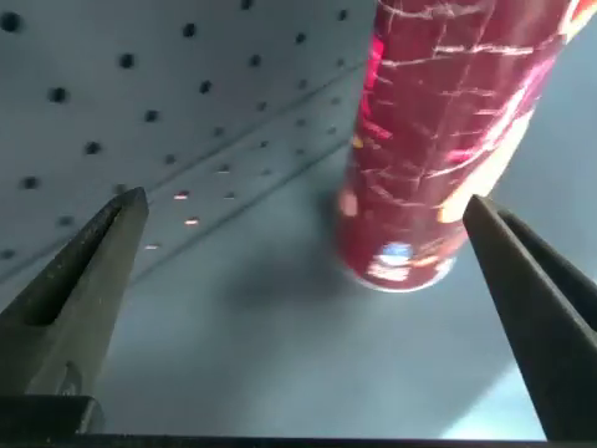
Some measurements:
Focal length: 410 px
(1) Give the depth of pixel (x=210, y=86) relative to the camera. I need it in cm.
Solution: I'd estimate 16.5 cm.
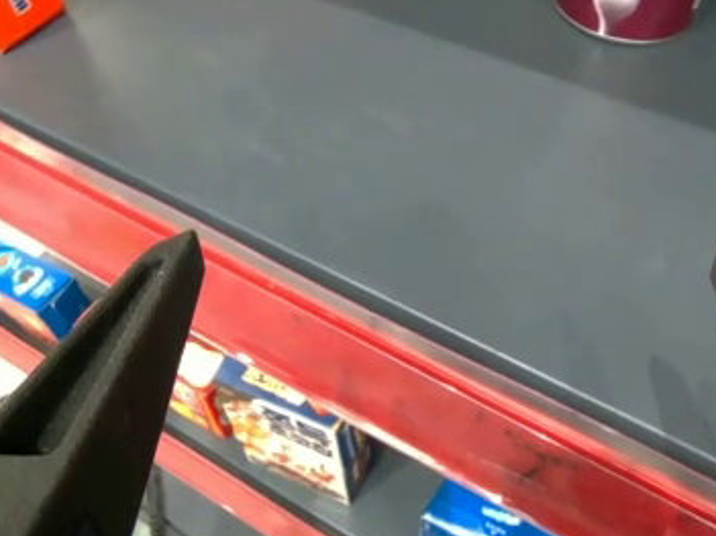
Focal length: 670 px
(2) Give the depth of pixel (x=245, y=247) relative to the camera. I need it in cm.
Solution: I'd estimate 26.7 cm.
